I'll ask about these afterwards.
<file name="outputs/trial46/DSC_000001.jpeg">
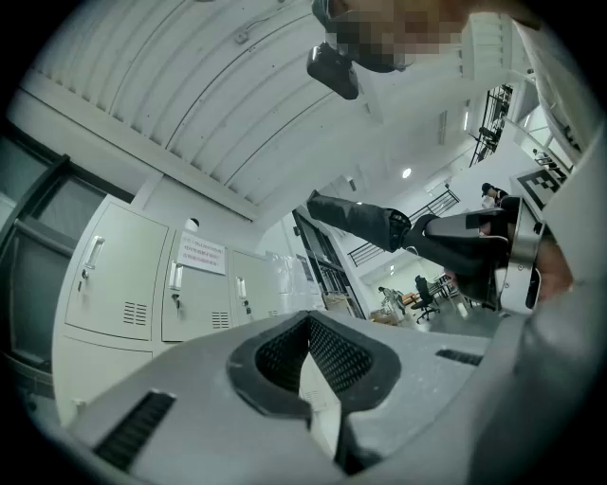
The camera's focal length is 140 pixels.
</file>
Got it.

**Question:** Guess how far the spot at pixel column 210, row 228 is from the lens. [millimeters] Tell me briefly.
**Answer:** The depth is 1123 millimetres.

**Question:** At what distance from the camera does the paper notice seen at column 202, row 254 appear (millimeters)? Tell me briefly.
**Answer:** The camera is 525 millimetres from the paper notice seen at column 202, row 254.

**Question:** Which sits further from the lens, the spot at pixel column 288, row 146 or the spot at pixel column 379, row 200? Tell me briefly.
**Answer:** It would be the spot at pixel column 379, row 200.

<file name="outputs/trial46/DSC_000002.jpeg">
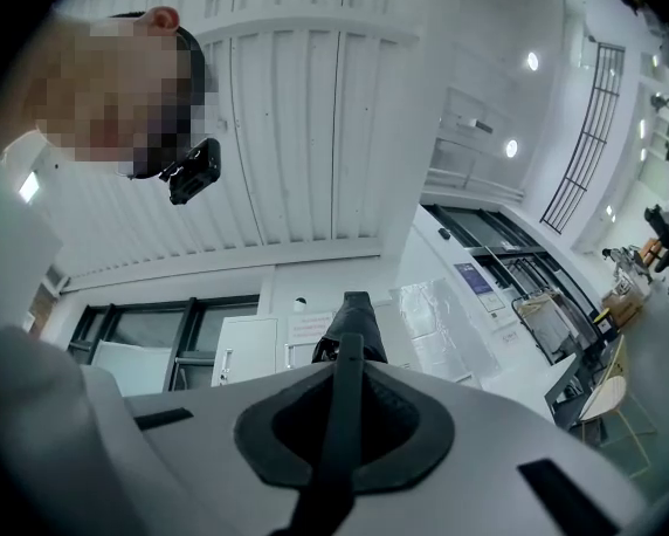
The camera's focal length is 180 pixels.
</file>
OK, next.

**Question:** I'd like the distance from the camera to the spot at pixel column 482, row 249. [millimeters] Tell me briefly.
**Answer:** I'd say 2288 millimetres.

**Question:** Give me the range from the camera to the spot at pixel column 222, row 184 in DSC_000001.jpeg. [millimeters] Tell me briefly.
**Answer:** It's roughly 1379 millimetres from the lens.

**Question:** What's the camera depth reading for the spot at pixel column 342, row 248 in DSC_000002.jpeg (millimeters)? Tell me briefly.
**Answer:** I'd say 1724 millimetres.

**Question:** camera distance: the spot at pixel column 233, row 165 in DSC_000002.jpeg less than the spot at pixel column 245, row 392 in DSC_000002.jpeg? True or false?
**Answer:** False.

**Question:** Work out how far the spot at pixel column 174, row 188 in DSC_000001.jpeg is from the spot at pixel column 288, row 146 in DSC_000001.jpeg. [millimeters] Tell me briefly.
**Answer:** Close to 1138 millimetres.

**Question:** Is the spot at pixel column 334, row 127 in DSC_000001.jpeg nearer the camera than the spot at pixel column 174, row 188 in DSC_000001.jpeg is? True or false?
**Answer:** False.

